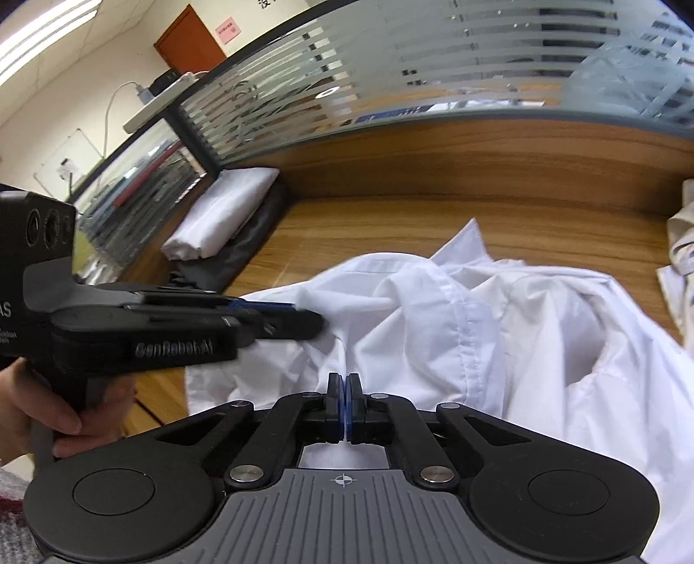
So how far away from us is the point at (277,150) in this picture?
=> 60.8 centimeters
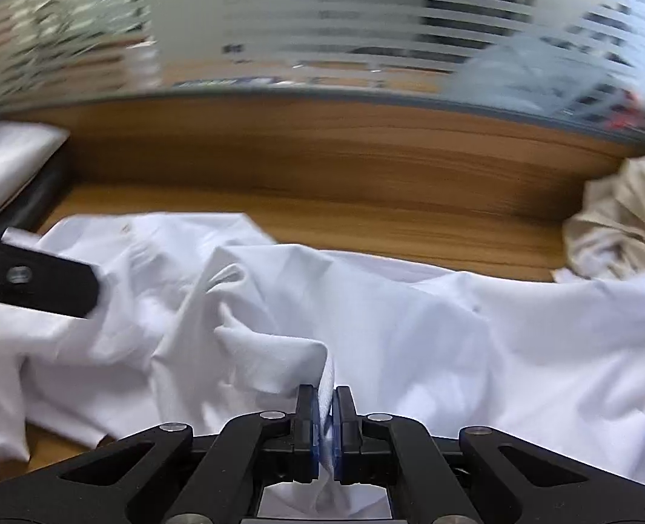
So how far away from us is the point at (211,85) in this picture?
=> 51.9 centimeters
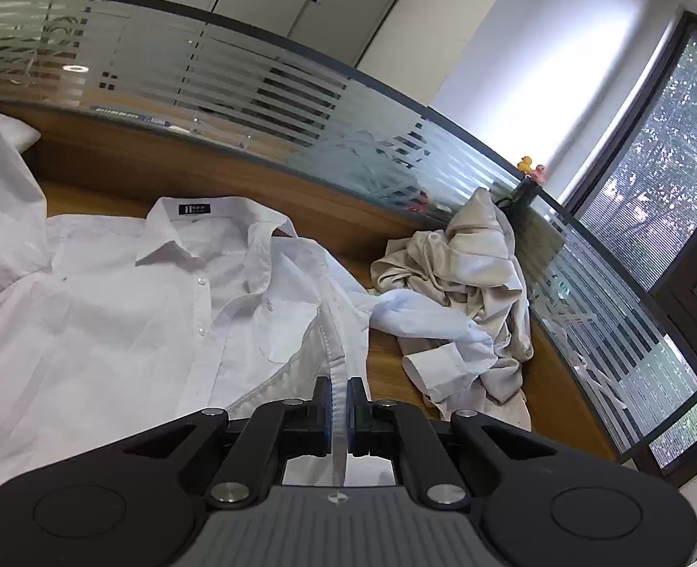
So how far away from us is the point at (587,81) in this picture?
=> 138.3 centimeters
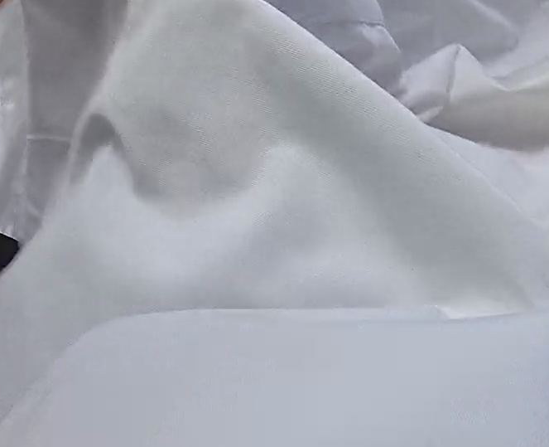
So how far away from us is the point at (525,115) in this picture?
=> 21.6 centimeters
